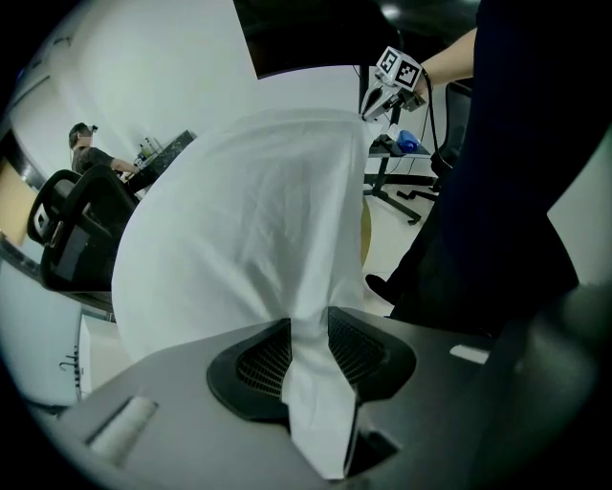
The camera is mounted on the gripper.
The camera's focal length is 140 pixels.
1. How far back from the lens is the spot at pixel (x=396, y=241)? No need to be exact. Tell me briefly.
Close to 100 centimeters.
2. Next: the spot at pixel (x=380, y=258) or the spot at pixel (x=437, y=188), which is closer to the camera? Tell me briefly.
The spot at pixel (x=380, y=258), I think.
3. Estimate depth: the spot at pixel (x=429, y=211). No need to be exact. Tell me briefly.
Looks like 108 centimeters.
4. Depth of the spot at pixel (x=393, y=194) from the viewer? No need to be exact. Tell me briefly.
The depth is 120 centimeters.
